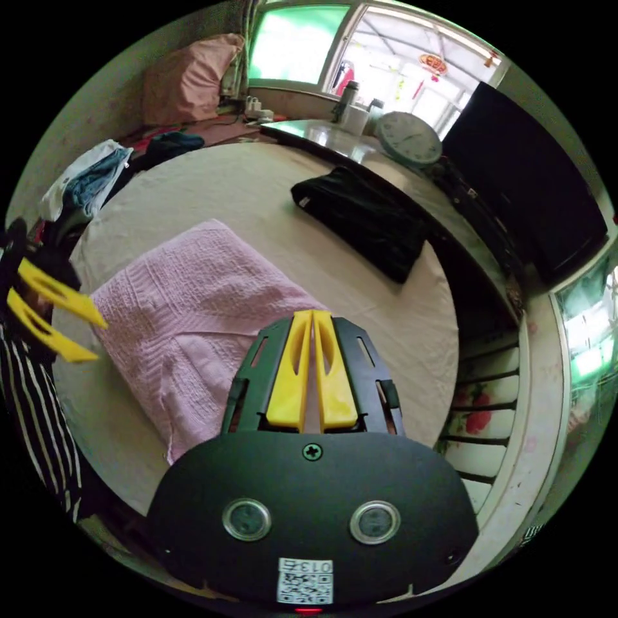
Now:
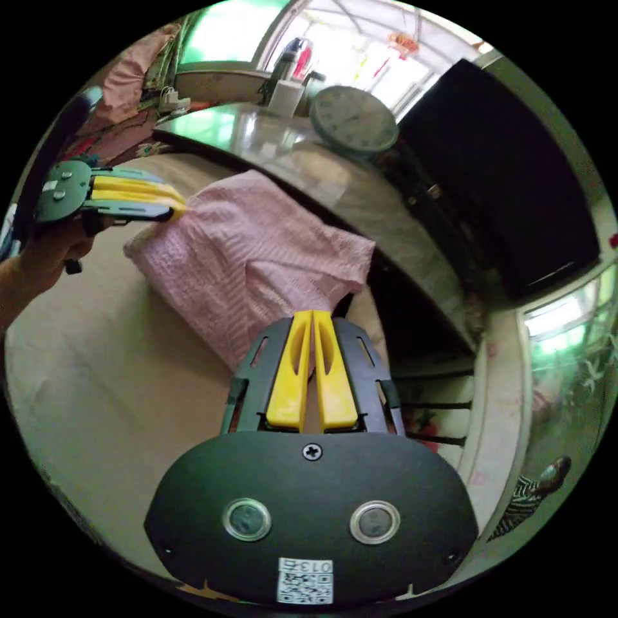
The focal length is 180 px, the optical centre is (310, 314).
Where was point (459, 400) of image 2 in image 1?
[508, 369]
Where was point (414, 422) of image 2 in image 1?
[468, 396]
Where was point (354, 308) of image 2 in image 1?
[424, 254]
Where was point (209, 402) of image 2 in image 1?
[335, 275]
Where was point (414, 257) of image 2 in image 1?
[461, 233]
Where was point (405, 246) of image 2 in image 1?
[454, 225]
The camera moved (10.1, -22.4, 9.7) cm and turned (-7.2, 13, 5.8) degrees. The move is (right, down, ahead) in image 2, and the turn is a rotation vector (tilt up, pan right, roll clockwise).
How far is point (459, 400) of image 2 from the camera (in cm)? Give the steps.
Same point in image 1: (508, 369)
Lens distortion: too large to triangulate
Depth by eye: about 44.4 cm
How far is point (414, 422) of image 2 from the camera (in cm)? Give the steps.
Same point in image 1: (468, 396)
Lens distortion: too large to triangulate
Depth by eye: about 55.3 cm
